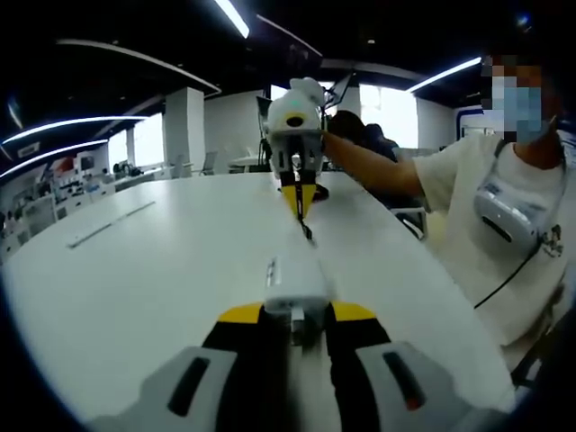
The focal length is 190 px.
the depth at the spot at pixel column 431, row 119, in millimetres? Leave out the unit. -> 3688
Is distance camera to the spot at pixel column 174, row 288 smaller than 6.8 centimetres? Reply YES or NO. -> NO
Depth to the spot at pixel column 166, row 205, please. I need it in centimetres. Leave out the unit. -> 39.1
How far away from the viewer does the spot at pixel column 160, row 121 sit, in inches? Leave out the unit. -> 165.4
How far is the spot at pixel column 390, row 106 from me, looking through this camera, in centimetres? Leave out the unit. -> 380.7
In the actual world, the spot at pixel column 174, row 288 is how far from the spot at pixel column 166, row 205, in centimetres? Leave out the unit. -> 33.8
